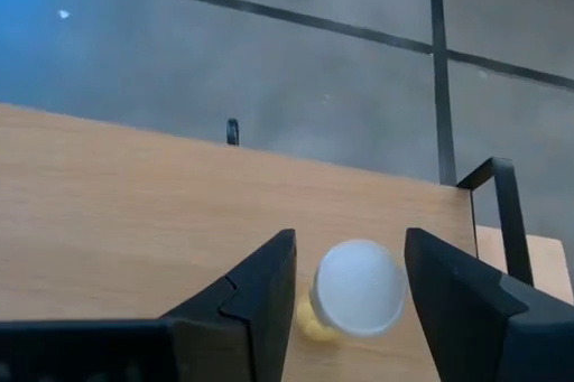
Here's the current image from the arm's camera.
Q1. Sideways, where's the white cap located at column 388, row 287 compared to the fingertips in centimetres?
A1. 0.8 cm right

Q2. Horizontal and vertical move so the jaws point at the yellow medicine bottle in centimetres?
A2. 0.1 cm left / 0.8 cm down

